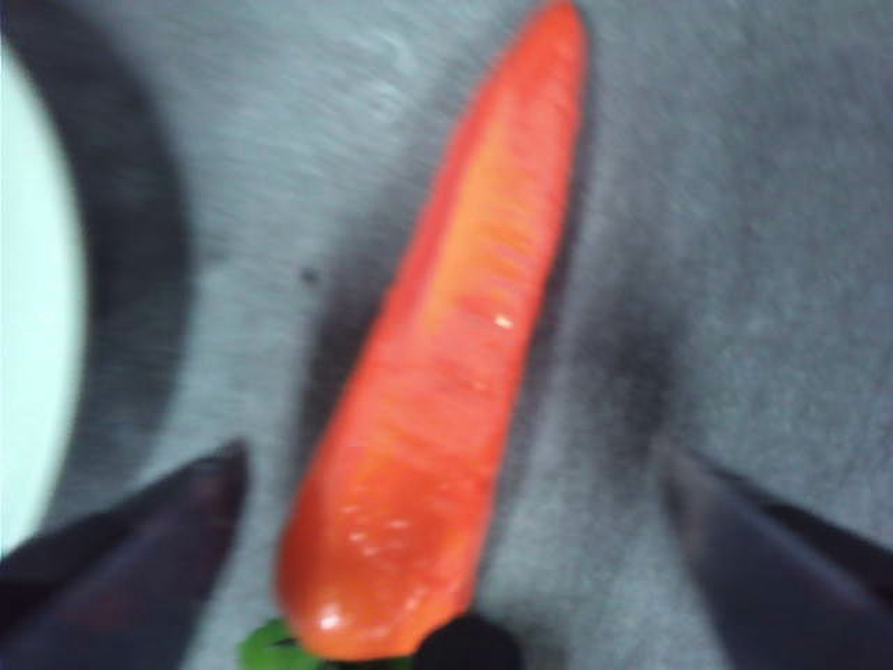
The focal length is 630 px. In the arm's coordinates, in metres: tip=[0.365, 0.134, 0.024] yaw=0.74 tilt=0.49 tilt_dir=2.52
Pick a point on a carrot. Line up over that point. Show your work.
Carrot: at (447, 376)
Going straight down, the gripper lands at: (457, 454)
Error right in the image ≈ 0.000 m
Error up in the image ≈ 0.016 m
Image right, in the arm's axes = (cos(yaw), sin(yaw)) = (cos(0.74), sin(0.74)) = (0.738, 0.674)
Image up, in the arm's axes = (-sin(yaw), cos(yaw)) = (-0.674, 0.738)
Move = error right * image right + error up * image up = 0.000 * (0.738, 0.674) + 0.016 * (-0.674, 0.738) = (-0.011, 0.012) m
Target = tip + move = (0.365, 0.134) + (-0.011, 0.012) = (0.354, 0.146) m
Distance to move = sqrt((-0.011)^2 + 0.012^2) = 0.016 m
Lined up already (within 0.02 m)? 0.016 < 0.02, so yes
